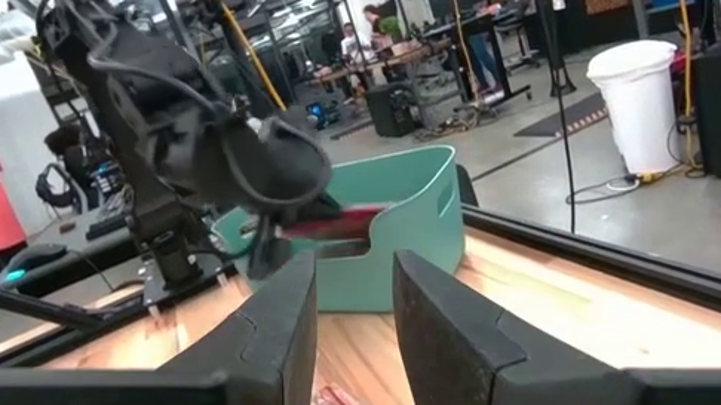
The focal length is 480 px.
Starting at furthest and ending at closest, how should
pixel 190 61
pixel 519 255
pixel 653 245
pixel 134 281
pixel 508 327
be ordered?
pixel 653 245 → pixel 134 281 → pixel 519 255 → pixel 190 61 → pixel 508 327

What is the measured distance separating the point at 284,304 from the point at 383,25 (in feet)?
15.89

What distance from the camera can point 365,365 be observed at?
0.43m

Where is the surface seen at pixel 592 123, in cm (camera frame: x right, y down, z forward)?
(157.0, -53.9, 341.9)

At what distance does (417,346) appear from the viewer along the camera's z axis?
0.09 metres

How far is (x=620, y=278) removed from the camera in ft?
1.44

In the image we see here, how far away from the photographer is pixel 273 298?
0.08m

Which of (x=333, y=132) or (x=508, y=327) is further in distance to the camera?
(x=333, y=132)

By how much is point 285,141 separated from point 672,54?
239.7 cm

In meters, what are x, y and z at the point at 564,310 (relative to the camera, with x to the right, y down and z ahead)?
(0.168, 0.089, 0.420)

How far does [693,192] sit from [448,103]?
9.047ft

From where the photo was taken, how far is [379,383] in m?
0.40

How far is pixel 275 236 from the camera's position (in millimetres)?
446

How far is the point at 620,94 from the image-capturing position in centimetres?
232.0

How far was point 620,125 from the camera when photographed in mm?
2409

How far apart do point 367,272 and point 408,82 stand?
13.410 feet

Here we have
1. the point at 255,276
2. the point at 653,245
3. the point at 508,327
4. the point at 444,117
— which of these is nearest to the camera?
the point at 508,327

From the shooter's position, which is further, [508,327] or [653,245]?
[653,245]

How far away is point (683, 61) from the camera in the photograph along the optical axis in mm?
2286

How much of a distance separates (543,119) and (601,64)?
5.035 feet

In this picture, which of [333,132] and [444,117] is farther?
[333,132]

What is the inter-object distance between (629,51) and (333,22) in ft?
10.74

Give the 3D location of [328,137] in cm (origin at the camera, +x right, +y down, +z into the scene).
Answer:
(-35.0, -69.2, 509.3)
